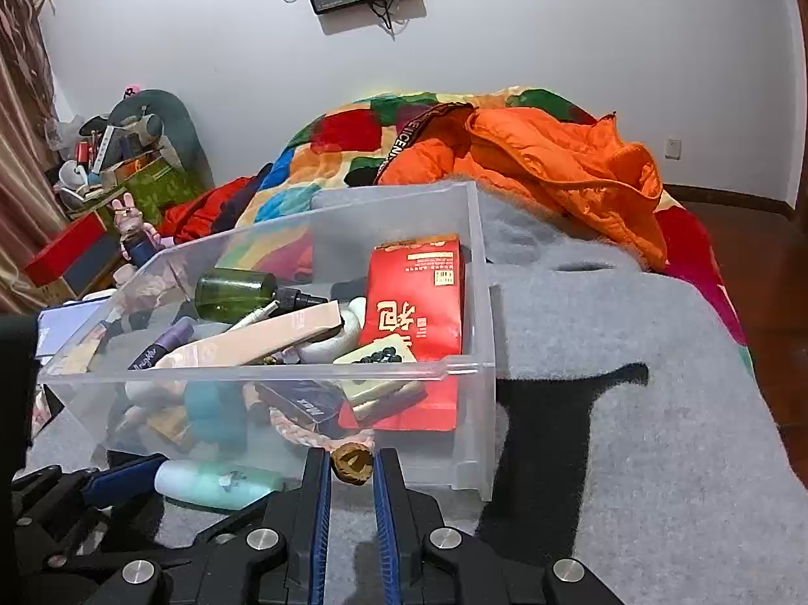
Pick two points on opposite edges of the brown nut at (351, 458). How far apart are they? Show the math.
Physical span ~ 1.3 cm
Edges: (351, 443), (351, 484)
Span in pixels = 484 - 443 = 41 px
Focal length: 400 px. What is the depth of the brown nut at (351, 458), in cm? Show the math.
Distance from the camera = focal length * physical span / span in pixels = 400 * 1.3 / 41 = 12.7 cm
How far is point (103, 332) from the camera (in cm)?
25.0
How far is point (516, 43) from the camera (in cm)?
107.6
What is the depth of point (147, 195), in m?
1.466
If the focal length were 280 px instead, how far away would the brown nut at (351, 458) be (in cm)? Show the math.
Distance from the camera = focal length * physical span / span in pixels = 280 * 1.3 / 41 = 8.9 cm
